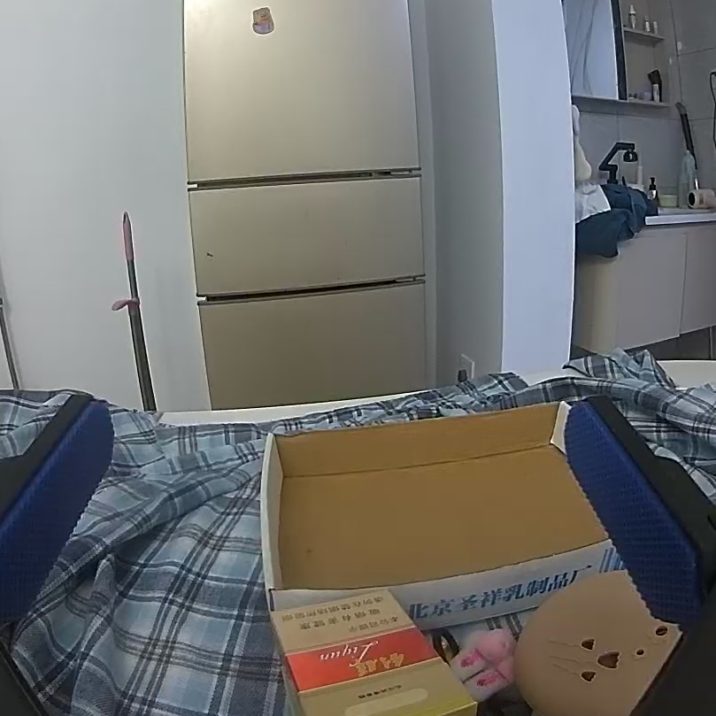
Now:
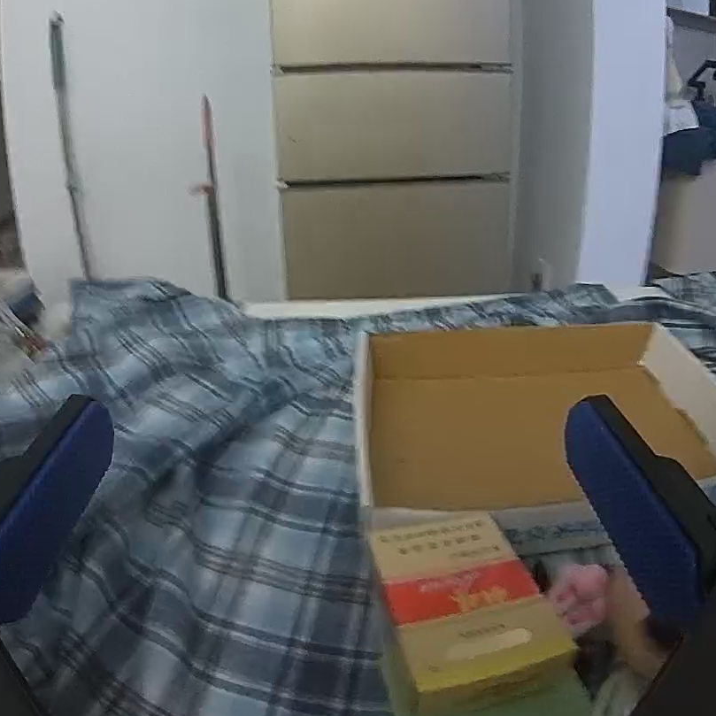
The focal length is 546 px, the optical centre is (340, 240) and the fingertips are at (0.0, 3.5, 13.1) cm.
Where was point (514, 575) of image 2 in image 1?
[412, 642]
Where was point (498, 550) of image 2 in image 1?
[397, 620]
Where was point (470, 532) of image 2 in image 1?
[369, 607]
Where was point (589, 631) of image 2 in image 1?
[499, 692]
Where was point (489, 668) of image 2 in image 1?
out of view
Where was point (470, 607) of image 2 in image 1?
[367, 672]
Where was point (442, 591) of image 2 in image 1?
[341, 659]
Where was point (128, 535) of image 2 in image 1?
[52, 622]
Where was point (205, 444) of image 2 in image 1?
[123, 542]
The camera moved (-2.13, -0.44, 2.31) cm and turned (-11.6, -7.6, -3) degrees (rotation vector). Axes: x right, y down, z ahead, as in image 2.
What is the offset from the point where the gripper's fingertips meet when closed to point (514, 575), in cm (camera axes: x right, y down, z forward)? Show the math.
Same point in image 1: (412, 642)
Lens distortion: too large to triangulate
Estimated depth ≈ 17.3 cm
Right of the camera ≈ 6.7 cm
Down from the camera ≈ 12.9 cm
Offset = (right, down, depth) − fingertips = (6.7, 12.9, 17.3) − (0.0, 3.5, 13.1) = (6.7, 9.4, 4.2) cm
Between the fingers? no
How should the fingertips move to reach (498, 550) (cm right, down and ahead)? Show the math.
Same point in image 1: (397, 620)
Lens distortion: too large to triangulate
Estimated depth ≈ 18.9 cm
Right of the camera ≈ 6.4 cm
Down from the camera ≈ 12.6 cm
Offset = (right, down, depth) − fingertips = (6.4, 12.6, 18.9) − (0.0, 3.5, 13.1) = (6.4, 9.1, 5.8) cm
Between the fingers? no
